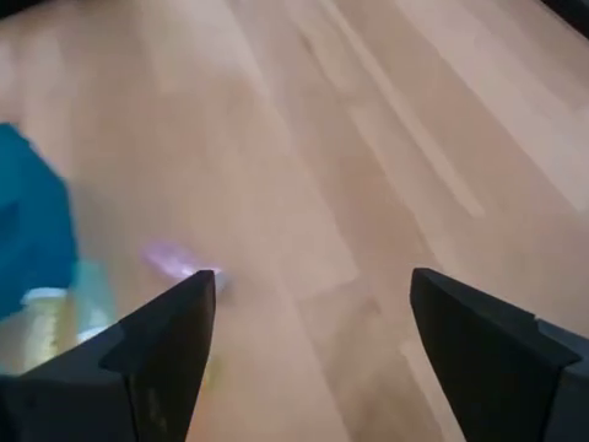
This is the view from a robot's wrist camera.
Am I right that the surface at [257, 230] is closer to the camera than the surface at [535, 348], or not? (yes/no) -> no
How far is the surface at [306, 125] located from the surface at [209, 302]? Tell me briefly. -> The distance is about 25.4 cm.
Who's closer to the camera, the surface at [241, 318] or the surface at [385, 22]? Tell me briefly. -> Looks like the surface at [241, 318].
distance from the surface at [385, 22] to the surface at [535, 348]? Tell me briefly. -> 36.6 cm
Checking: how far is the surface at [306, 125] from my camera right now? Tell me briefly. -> Approximately 32.9 cm.
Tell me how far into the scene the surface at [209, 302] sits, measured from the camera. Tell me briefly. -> Roughly 9.7 cm.
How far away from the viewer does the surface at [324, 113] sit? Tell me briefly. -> The surface at [324, 113] sits about 33.1 cm away.
